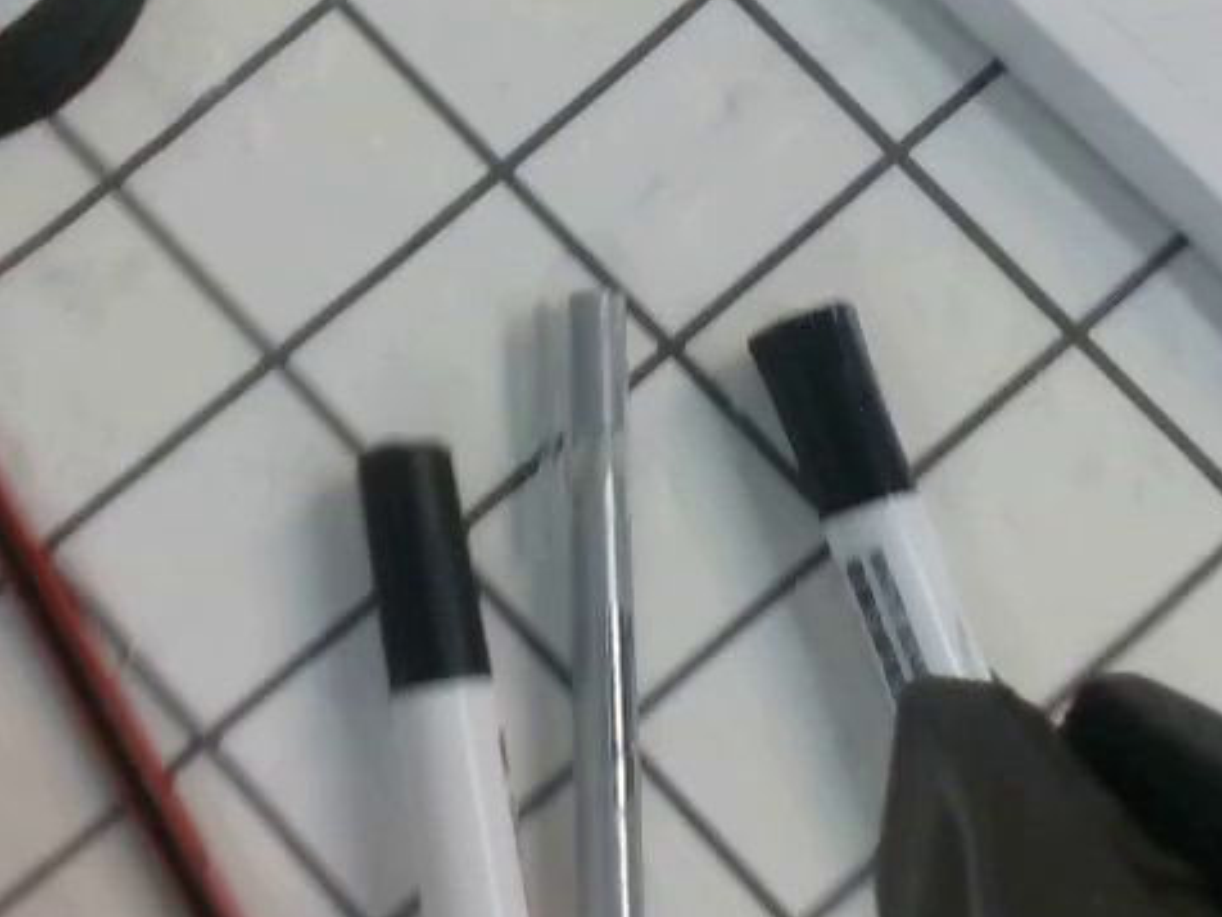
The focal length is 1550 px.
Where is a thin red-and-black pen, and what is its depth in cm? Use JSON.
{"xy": [168, 843], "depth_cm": 22.9}
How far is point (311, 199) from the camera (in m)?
0.25
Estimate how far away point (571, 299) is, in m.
0.24
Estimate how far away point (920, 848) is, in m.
0.11
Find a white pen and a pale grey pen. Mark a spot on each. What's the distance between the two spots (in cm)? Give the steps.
White pen: pixel (812, 355), depth ~ 23.1 cm
Pale grey pen: pixel (594, 317), depth ~ 23.8 cm
Difference in the image plane ~ 3.2 cm
Depth difference = 23.8 - 23.1 = 0.7 cm
Total distance = sqrt(difference in the image plane**2 + depth difference**2) = sqrt(3.2**2 + 0.7**2) = 3.3 cm
